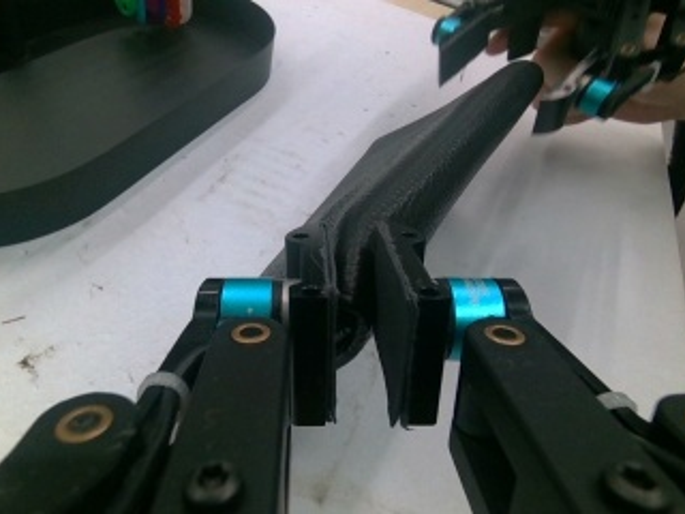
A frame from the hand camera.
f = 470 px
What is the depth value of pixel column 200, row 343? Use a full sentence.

From the viewpoint of this photo, pixel column 200, row 343 is 79mm away.

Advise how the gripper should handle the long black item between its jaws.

Close the jaws evenly around its near end and keep it level while lifting.

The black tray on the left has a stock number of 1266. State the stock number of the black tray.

The black tray's stock number is 1266.

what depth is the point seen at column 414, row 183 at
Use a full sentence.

From the viewpoint of this photo, the point seen at column 414, row 183 is 142mm away.

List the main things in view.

Gripper jaws, long black item, black tray, white table, second gripper, part of a hand

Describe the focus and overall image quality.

Slightly soft and grainy, low resolution

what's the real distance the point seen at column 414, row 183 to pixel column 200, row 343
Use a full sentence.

The segment joining the point seen at column 414, row 183 and pixel column 200, row 343 has a length of 87mm.

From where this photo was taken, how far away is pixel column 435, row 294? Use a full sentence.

The distance between the lens and pixel column 435, row 294 is 82mm.

